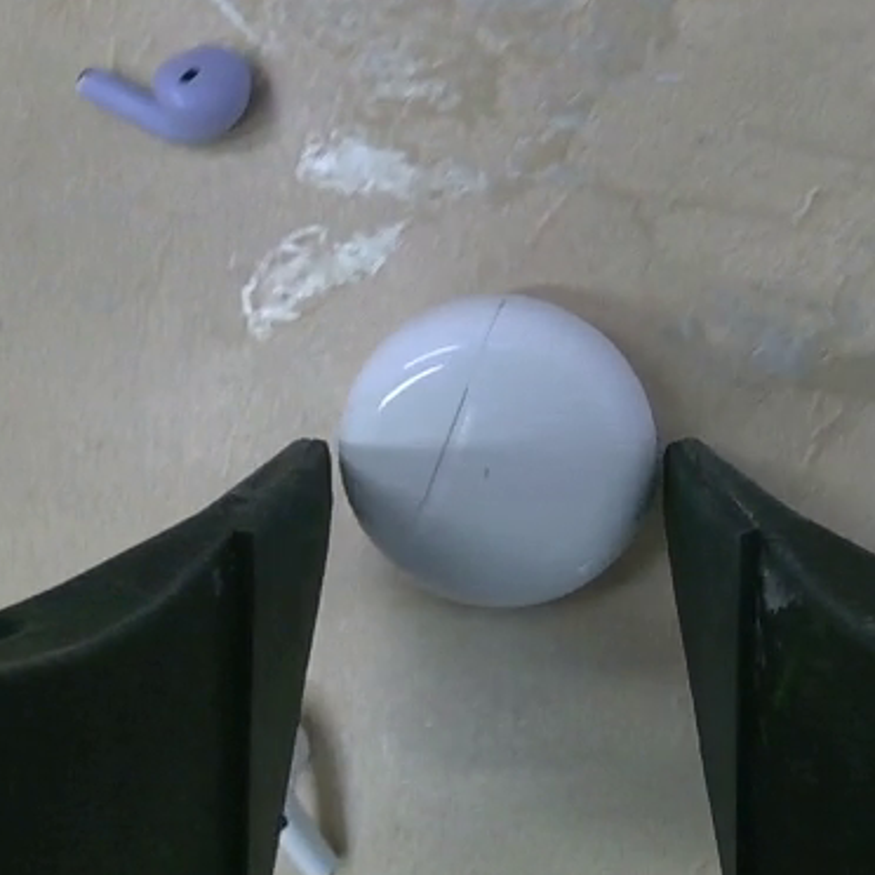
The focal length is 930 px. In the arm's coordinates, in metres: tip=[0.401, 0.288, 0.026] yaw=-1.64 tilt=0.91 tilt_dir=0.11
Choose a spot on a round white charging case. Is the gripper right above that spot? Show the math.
Round white charging case: at (497, 443)
Going straight down, the gripper lands at: (497, 461)
Error right in the picture: about 0.003 m
Error up in the picture: about 0.003 m
Picture right, in the arm's axes = (cos(yaw), sin(yaw)) = (cos(-1.64), sin(-1.64)) = (-0.069, -0.998)
Picture up, in the arm's axes = (-sin(yaw), cos(yaw)) = (0.998, -0.069)
Move = error right * picture right + error up * picture up = 0.003 * (-0.069, -0.998) + 0.003 * (0.998, -0.069) = (0.003, -0.003) m
New position = tip + move = (0.401, 0.288) + (0.003, -0.003) = (0.404, 0.285) m
Length of the move = sqrt(0.003^2 + (-0.003)^2) = 0.004 m
Lined up (within 0.02 m)? 0.004 < 0.02, so yes
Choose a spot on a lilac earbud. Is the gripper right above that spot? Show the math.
Lilac earbud: at (194, 102)
Going straight down, the gripper lands at: (497, 461)
Error right in the picture: about -0.051 m
Error up in the picture: about 0.060 m
Picture right, in the arm's axes = (cos(yaw), sin(yaw)) = (cos(-1.64), sin(-1.64)) = (-0.069, -0.998)
Picture up, in the arm's axes = (-sin(yaw), cos(yaw)) = (0.998, -0.069)
Move = error right * picture right + error up * picture up = -0.051 * (-0.069, -0.998) + 0.060 * (0.998, -0.069) = (0.063, 0.047) m
New position = tip + move = (0.401, 0.288) + (0.063, 0.047) = (0.464, 0.335) m
Length of the move = sqrt(0.063^2 + 0.047^2) = 0.079 m
Lined up (within 0.02 m)? 0.079 >= 0.02, so no
